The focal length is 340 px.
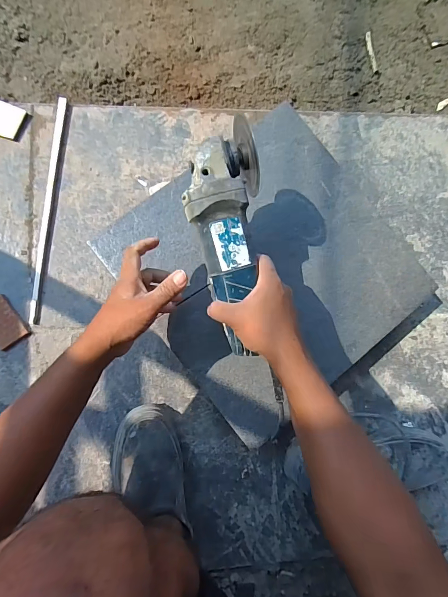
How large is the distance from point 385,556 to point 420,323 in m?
0.451

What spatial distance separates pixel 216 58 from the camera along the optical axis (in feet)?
2.380

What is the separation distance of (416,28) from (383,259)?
25.00 inches

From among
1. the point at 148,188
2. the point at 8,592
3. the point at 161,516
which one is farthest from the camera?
the point at 148,188

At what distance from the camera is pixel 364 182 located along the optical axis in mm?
662

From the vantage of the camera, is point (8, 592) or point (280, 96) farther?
point (280, 96)

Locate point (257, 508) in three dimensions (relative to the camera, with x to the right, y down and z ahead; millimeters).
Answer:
(56, 350, 565)

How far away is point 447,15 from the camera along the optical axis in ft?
2.610

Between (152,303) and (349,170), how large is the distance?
19.71 inches

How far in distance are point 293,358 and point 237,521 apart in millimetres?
371

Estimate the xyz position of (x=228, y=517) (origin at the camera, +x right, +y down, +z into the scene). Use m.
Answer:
(0.008, 0.363, 0.562)

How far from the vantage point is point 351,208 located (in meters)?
0.559

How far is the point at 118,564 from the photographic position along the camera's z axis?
0.167 m

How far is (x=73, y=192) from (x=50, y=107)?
0.558 feet

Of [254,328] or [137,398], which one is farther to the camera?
[137,398]

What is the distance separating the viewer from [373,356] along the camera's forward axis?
2.019 feet

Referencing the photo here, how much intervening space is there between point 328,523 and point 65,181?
0.634m

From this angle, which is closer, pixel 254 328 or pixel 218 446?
pixel 254 328

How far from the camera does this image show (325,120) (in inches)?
26.48

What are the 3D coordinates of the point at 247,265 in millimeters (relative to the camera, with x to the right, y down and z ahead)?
(28, -38, 401)

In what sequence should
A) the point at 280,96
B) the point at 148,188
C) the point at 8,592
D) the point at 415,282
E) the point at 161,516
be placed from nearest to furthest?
1. the point at 8,592
2. the point at 161,516
3. the point at 415,282
4. the point at 148,188
5. the point at 280,96

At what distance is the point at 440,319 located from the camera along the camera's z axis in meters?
0.636

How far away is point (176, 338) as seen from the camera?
20.09 inches
